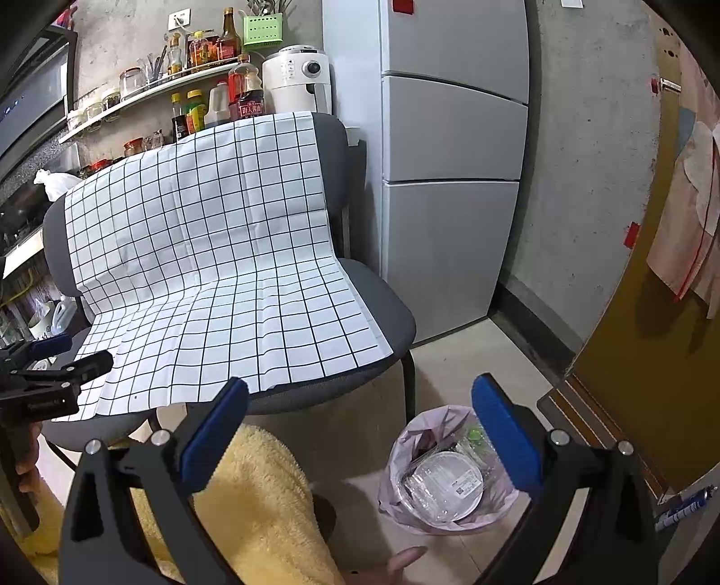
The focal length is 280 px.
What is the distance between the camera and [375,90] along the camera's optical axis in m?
0.511

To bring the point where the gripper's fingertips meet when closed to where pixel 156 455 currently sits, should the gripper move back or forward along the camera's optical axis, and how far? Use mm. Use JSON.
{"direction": "back", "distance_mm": 76}

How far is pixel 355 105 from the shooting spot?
0.628 meters

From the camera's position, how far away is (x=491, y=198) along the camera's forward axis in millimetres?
727

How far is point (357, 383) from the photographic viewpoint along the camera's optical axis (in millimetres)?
379

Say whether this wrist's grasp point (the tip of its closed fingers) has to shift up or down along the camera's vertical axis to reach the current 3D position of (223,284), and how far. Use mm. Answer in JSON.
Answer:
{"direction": "up", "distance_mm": 79}

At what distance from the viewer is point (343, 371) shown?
1.210 ft

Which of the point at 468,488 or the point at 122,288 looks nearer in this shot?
the point at 468,488

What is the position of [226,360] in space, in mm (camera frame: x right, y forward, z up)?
(-203, 383, -86)

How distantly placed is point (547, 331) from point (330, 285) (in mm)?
855

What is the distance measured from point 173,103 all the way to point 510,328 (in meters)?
1.578

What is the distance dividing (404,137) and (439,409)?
0.583 m

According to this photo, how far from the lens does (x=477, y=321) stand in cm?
109.8

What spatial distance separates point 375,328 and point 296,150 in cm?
42.3

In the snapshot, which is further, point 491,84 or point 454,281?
point 454,281

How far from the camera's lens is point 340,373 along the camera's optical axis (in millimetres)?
368

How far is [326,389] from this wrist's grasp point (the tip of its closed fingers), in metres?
0.253

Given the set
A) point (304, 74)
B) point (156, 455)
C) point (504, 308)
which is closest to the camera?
point (156, 455)

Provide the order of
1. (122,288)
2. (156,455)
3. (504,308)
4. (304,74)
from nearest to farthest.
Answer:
(156,455) < (122,288) < (304,74) < (504,308)

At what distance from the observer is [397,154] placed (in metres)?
0.556

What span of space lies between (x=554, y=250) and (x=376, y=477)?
3.001 feet

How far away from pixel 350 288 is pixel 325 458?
1.665 feet

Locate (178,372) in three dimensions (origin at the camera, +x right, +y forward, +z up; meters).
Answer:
(-0.274, 0.347, -0.104)

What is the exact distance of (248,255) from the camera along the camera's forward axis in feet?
1.945

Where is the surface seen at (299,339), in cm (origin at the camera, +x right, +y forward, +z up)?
(-9.2, 41.9, -5.4)

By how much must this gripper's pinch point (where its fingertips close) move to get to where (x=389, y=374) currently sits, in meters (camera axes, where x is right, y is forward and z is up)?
(0.101, 0.794, -0.204)

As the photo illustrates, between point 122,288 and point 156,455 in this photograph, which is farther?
point 122,288
